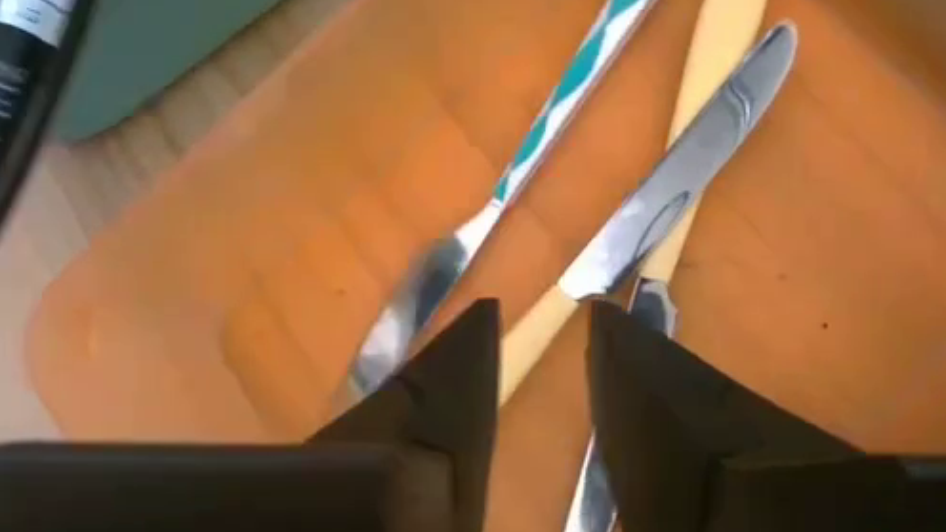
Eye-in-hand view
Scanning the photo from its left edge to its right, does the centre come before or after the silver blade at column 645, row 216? Before
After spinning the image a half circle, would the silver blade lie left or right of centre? Left
